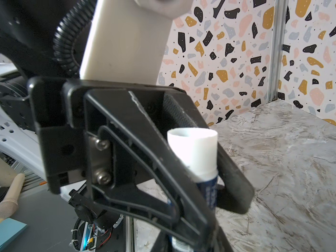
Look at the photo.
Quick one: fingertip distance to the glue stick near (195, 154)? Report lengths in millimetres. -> Roughly 53mm.
